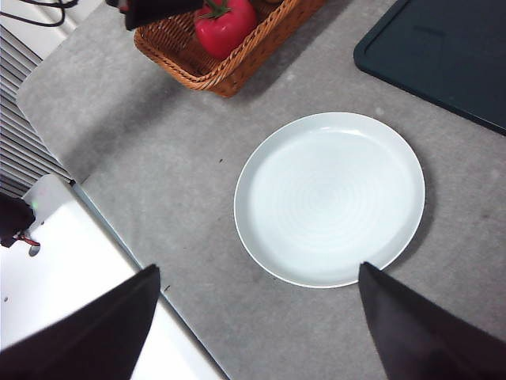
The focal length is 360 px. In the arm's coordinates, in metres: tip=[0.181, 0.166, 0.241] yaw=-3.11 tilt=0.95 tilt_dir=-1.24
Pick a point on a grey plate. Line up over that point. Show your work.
Grey plate: at (328, 199)
Spot straight below the gripper: (358, 346)
Error right in the picture ≈ -0.010 m
Error up in the picture ≈ 0.135 m
Picture right, in the arm's axes = (cos(yaw), sin(yaw)) = (cos(-3.11), sin(-3.11)) = (-1.000, -0.032)
Picture up, in the arm's axes = (-sin(yaw), cos(yaw)) = (0.032, -1.000)
Move = error right · picture right + error up · picture up = -0.010 · (-1.000, -0.032) + 0.135 · (0.032, -1.000) = (0.014, -0.135) m
Target = tip + move = (0.181, 0.166) + (0.014, -0.135) = (0.195, 0.031) m
Distance to move = √(0.014² + (-0.135)²) = 0.136 m
Lined up already (within 0.02 m)? 0.136 ≥ 0.02, so no
